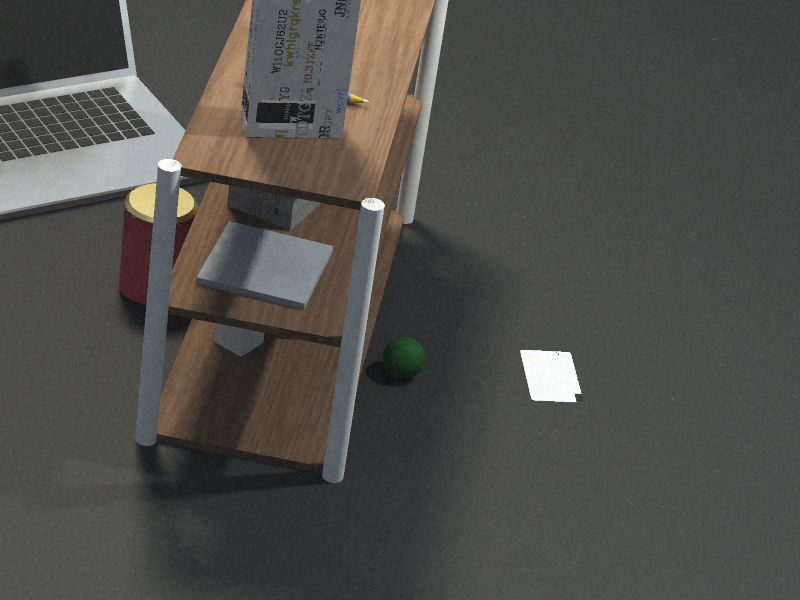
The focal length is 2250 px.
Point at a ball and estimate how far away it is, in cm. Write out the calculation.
Position in the image: (404, 358)
Edges: (383, 358), (424, 358)
Apparent size = 424 - 383 = 41 px
Physical size ≈ 4.1 cm
Distance from the camera = focal length * physical size / apparent size = 2250 * 4.1 / 41 = 225.0 cm
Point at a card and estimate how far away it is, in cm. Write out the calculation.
Position in the image: (551, 376)
Edges: (526, 376), (576, 376)
Apparent size = 576 - 526 = 50 px
Physical size ≈ 5.3 cm
Distance from the camera = focal length * physical size / apparent size = 2250 * 5.3 / 50 = 238.5 cm
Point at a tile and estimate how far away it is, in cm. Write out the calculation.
Position in the image: (265, 265)
Edges: (211, 251), (319, 278)
Apparent size = sqrt((319 - 211)^2 + (278 - 251)^2) = 111 px
Physical size ≈ 10.6 cm
Distance from the camera = focal length * physical size / apparent size = 2250 * 10.6 / 111 = 214.9 cm
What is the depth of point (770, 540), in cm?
213.6
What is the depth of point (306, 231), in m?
2.181
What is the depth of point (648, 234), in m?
2.561
